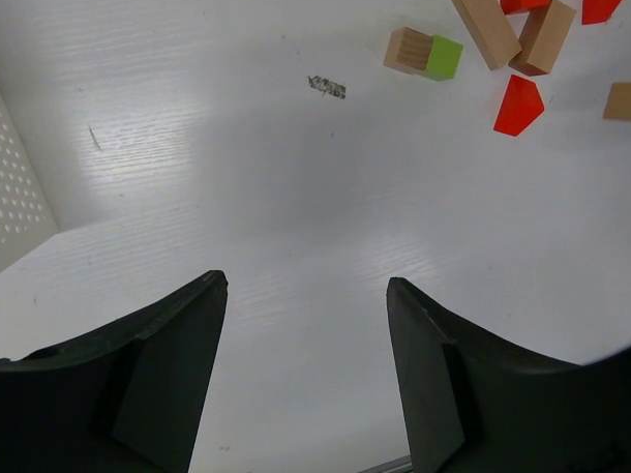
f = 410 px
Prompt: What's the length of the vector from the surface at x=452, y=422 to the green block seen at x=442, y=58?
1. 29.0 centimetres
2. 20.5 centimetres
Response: 1

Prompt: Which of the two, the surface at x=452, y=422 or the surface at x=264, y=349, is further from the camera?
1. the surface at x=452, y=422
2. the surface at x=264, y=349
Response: 2

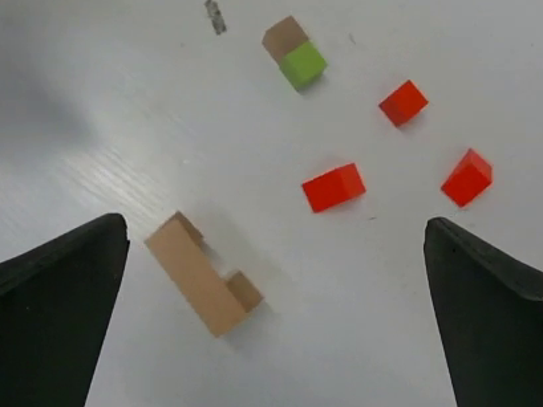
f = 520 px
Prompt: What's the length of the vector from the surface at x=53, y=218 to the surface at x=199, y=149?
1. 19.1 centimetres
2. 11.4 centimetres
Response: 2

